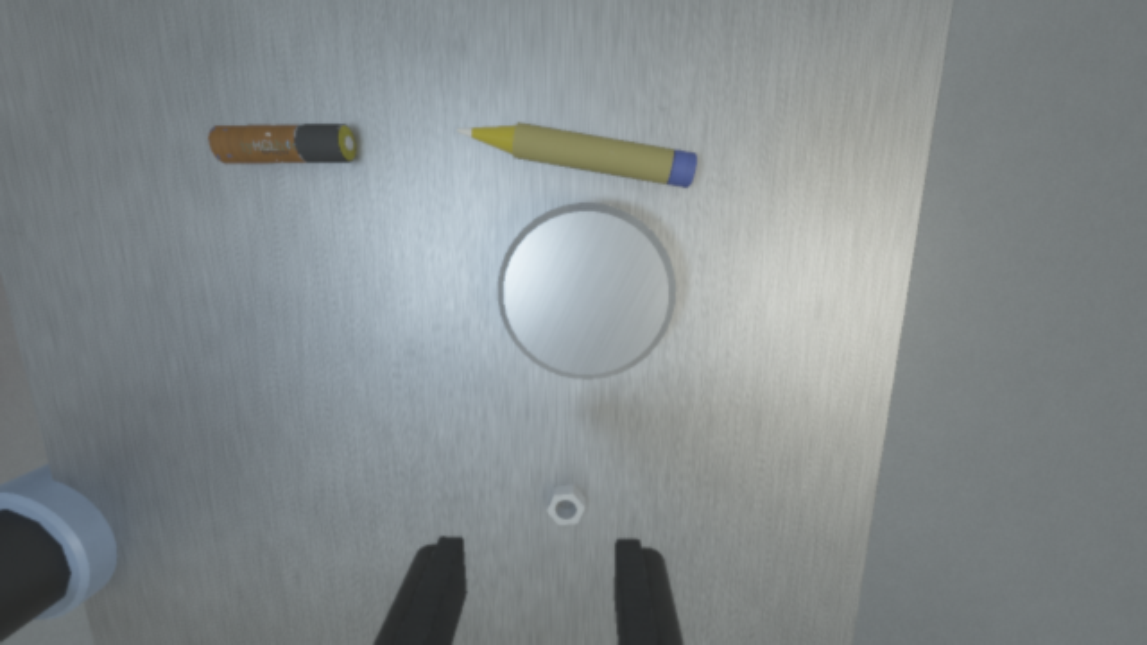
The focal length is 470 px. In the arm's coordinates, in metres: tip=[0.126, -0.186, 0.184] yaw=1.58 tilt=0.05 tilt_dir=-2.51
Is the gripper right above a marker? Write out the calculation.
Marker: pixel (590, 153)
Spot straight below the gripper: (568, 395)
Offset right in the image ~ 0.011 m
Offset up in the image ~ 0.129 m
Image right, in the arm's axes = (cos(yaw), sin(yaw)) = (cos(1.58), sin(1.58)) = (-0.009, 1.000)
Image up, in the arm's axes = (-sin(yaw), cos(yaw)) = (-1.000, -0.009)
Move = offset right * image right + offset up * image up = 0.011 * (-0.009, 1.000) + 0.129 * (-1.000, -0.009) = (-0.129, 0.010) m
Goal = tip + move = (0.126, -0.186) + (-0.129, 0.010) = (-0.003, -0.176) m
Distance to move = sqrt((-0.129)**2 + 0.010**2) = 0.129 m
Lined up (within 0.02 m)? 0.129 >= 0.02, so no
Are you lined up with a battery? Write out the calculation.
Battery: pixel (284, 144)
Spot straight below the gripper: (568, 395)
Offset right in the image ~ -0.137 m
Offset up in the image ~ 0.132 m
Image right, in the arm's axes = (cos(yaw), sin(yaw)) = (cos(1.58), sin(1.58)) = (-0.009, 1.000)
Image up, in the arm's axes = (-sin(yaw), cos(yaw)) = (-1.000, -0.009)
Move = offset right * image right + offset up * image up = -0.137 * (-0.009, 1.000) + 0.132 * (-1.000, -0.009) = (-0.131, -0.138) m
Goal = tip + move = (0.126, -0.186) + (-0.131, -0.138) = (-0.005, -0.324) m
Distance to move = sqrt((-0.131)**2 + (-0.138)**2) = 0.190 m
Lined up (within 0.02 m)? 0.190 >= 0.02, so no
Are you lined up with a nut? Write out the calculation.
Nut: pixel (561, 513)
Spot straight below the gripper: (568, 395)
Offset right in the image ~ -0.003 m
Offset up in the image ~ -0.072 m
Image right, in the arm's axes = (cos(yaw), sin(yaw)) = (cos(1.58), sin(1.58)) = (-0.009, 1.000)
Image up, in the arm's axes = (-sin(yaw), cos(yaw)) = (-1.000, -0.009)
Move = offset right * image right + offset up * image up = -0.003 * (-0.009, 1.000) + (-0.072) * (-1.000, -0.009) = (0.072, -0.002) m
Goal = tip + move = (0.126, -0.186) + (0.072, -0.002) = (0.198, -0.188) m
Distance to move = sqrt(0.072**2 + (-0.002)**2) = 0.072 m
Lined up (within 0.02 m)? 0.072 >= 0.02, so no
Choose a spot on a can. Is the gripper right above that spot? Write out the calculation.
Can: pixel (586, 291)
Spot straight below the gripper: (568, 395)
Offset right in the image ~ 0.011 m
Offset up in the image ~ 0.065 m
Image right, in the arm's axes = (cos(yaw), sin(yaw)) = (cos(1.58), sin(1.58)) = (-0.009, 1.000)
Image up, in the arm's axes = (-sin(yaw), cos(yaw)) = (-1.000, -0.009)
Move = offset right * image right + offset up * image up = 0.011 * (-0.009, 1.000) + 0.065 * (-1.000, -0.009) = (-0.065, 0.010) m
Goal = tip + move = (0.126, -0.186) + (-0.065, 0.010) = (0.061, -0.176) m
Distance to move = sqrt((-0.065)**2 + 0.010**2) = 0.066 m
Lined up (within 0.02 m)? 0.066 >= 0.02, so no
